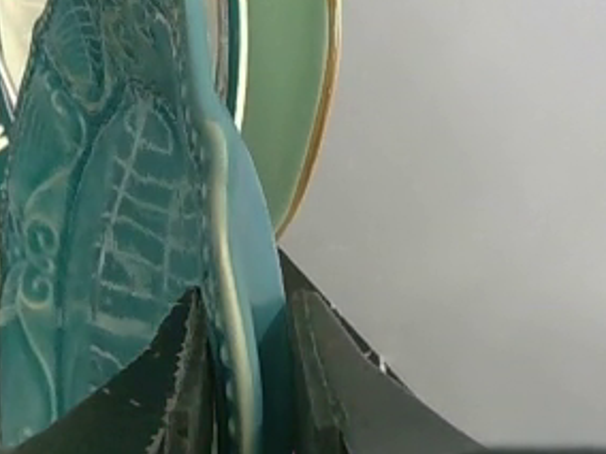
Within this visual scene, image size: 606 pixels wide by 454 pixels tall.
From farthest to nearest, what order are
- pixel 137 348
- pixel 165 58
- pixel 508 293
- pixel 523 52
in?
pixel 508 293
pixel 523 52
pixel 137 348
pixel 165 58

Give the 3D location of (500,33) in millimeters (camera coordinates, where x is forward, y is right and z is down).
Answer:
(486, 114, -113)

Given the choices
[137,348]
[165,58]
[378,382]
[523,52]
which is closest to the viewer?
[378,382]

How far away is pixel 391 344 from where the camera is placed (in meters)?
0.667

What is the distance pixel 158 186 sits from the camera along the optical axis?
0.601 ft

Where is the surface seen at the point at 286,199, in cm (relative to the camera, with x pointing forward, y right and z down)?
(23.9, -0.5, -0.8)

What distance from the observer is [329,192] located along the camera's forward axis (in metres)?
0.617

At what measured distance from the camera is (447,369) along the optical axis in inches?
25.66

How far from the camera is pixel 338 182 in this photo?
607mm

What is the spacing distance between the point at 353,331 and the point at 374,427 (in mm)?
587

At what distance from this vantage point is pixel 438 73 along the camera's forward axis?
0.519m

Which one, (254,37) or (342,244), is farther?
(342,244)

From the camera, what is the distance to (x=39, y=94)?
0.223 metres

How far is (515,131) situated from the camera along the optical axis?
0.514 metres

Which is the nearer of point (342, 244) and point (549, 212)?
point (549, 212)

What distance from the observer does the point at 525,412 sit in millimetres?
633

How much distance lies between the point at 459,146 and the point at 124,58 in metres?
0.379

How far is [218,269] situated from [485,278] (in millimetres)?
483

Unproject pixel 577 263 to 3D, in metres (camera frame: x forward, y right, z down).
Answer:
(0.542, 0.174, 0.023)

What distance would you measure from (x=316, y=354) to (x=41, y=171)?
14.5 centimetres

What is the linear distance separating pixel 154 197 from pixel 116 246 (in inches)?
0.89

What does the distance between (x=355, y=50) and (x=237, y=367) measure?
44.6cm

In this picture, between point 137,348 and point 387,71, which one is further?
point 387,71
